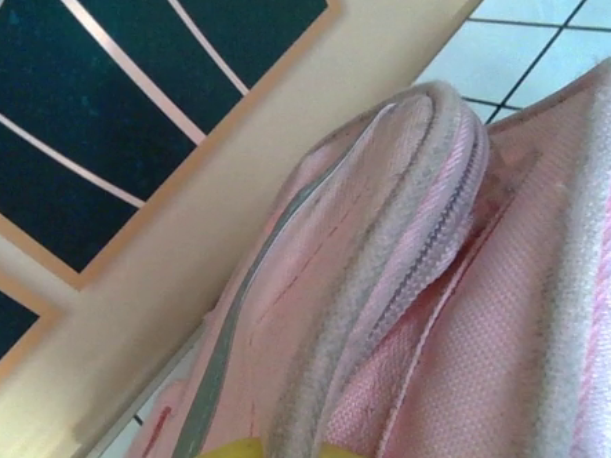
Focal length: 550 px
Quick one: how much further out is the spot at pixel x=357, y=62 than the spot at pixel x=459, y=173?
42.5 centimeters.
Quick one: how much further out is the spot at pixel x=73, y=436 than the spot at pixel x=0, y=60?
11.4 centimeters.
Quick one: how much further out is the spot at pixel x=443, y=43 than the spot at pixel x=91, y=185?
18.5 centimeters.
